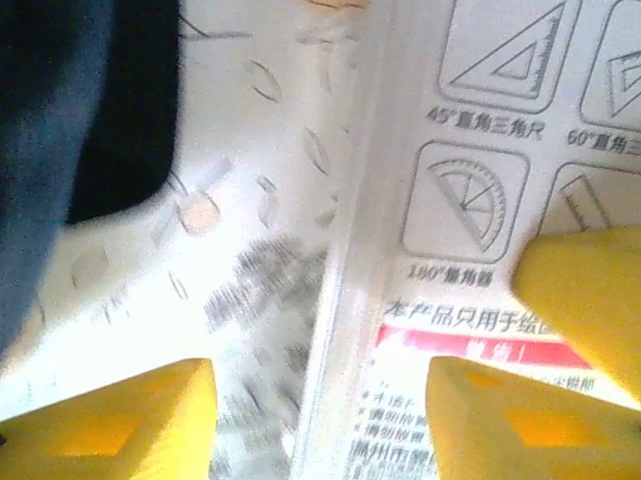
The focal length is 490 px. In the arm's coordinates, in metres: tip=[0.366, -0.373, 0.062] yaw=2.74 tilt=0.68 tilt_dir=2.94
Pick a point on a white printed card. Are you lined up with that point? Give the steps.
White printed card: pixel (509, 88)
Going straight down, the gripper lands at: (221, 297)
Offset right in the picture ≈ 0.043 m
Offset up in the picture ≈ 0.052 m
Picture right, in the arm's axes = (cos(yaw), sin(yaw)) = (cos(2.74), sin(2.74)) = (-0.920, 0.391)
Picture up, in the arm's axes = (-sin(yaw), cos(yaw)) = (-0.391, -0.920)
Move = offset right · picture right + offset up · picture up = 0.043 · (-0.920, 0.391) + 0.052 · (-0.391, -0.920) = (-0.060, -0.031) m
Target = tip + move = (0.366, -0.373) + (-0.060, -0.031) = (0.306, -0.404) m
Distance to move = √((-0.060)² + (-0.031)²) = 0.068 m
Lined up (within 0.02 m)? 0.068 ≥ 0.02, so no
